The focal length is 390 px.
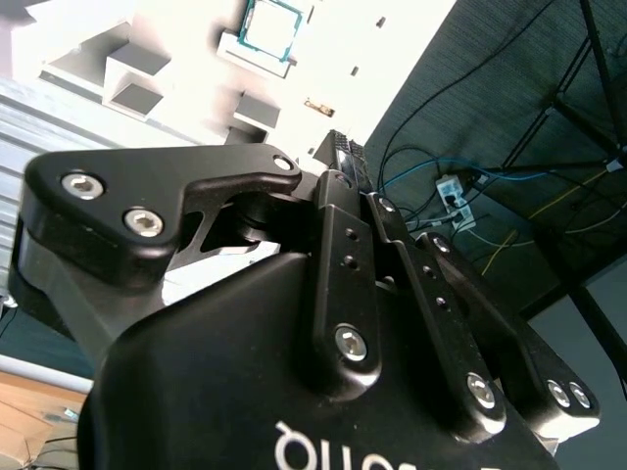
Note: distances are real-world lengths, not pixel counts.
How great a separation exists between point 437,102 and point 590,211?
70.3 cm

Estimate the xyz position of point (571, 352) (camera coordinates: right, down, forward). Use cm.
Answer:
(96.9, 44.5, 142.9)

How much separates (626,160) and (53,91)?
105.3cm

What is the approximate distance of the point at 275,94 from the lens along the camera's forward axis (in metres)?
0.318

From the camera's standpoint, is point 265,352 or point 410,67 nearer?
point 265,352

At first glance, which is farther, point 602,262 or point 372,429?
point 602,262

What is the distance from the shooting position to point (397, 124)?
3.967 feet

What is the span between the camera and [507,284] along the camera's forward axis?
5.236 ft

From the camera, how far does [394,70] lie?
309 mm

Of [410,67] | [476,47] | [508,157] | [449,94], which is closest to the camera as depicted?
[410,67]

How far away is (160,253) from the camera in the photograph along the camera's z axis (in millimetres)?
72

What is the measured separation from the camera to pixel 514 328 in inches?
4.25

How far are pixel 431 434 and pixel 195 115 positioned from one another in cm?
32.0

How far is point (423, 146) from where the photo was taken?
1.251 m

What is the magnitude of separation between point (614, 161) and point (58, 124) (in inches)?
41.01

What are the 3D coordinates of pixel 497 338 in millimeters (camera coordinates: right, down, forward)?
(52, 29, 109)

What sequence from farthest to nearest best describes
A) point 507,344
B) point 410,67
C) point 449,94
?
point 449,94 > point 410,67 > point 507,344

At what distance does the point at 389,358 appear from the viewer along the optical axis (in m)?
0.080

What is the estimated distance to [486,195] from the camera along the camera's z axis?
52.06 inches

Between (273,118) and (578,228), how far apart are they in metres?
1.480

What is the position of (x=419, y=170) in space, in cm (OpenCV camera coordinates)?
(36.5, -21.1, 130.9)

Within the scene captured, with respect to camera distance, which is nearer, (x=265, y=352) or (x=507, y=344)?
(x=265, y=352)

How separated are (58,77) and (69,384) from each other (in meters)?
0.882
